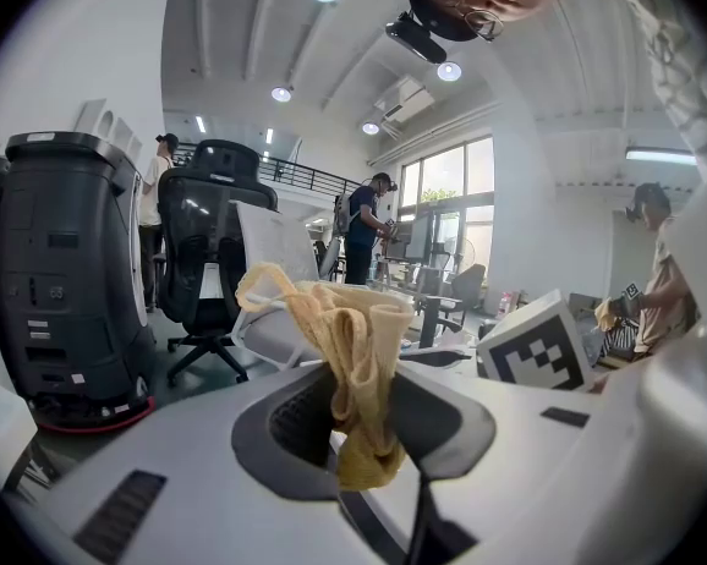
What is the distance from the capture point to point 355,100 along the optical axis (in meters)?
4.059

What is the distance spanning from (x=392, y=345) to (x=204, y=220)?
0.850 metres

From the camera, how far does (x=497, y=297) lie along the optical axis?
3.314 metres

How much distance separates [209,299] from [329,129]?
6621 millimetres

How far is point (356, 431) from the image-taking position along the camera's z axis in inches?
3.34

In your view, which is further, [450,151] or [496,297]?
[450,151]

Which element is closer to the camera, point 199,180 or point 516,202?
point 199,180

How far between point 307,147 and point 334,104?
5.223 ft

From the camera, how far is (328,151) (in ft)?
17.188

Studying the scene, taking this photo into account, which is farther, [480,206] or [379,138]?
[379,138]

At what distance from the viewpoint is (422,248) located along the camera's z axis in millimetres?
1483

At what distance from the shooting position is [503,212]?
308.1 cm

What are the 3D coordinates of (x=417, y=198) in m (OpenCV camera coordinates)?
(1.980, -2.572, 5.198)

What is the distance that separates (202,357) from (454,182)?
5800mm

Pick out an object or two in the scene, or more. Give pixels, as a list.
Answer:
- cloth [356,334]

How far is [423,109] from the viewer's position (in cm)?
388.8

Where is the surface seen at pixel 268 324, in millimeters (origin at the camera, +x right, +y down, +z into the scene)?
(-313, 158, 644)

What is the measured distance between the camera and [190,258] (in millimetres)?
620
